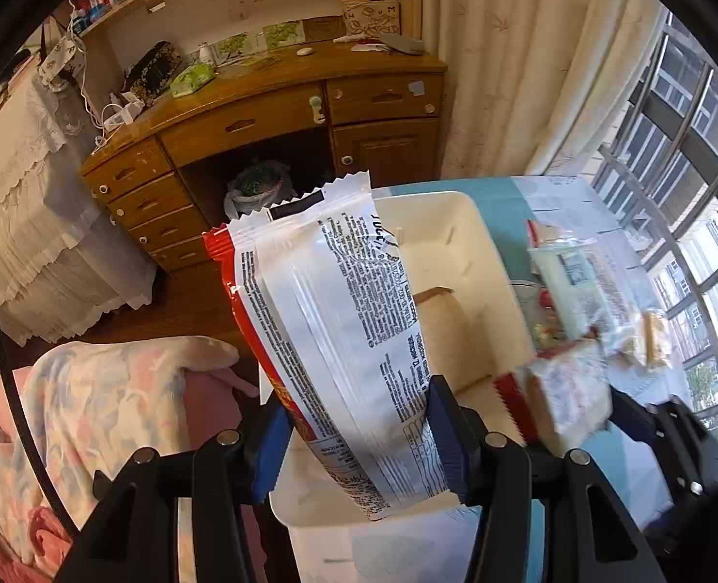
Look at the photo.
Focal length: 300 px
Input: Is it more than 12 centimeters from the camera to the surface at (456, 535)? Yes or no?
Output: Yes.
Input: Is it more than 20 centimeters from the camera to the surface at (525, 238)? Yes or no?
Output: Yes.
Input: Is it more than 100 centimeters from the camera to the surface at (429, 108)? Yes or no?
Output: No.
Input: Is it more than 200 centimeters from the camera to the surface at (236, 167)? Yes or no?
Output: No.
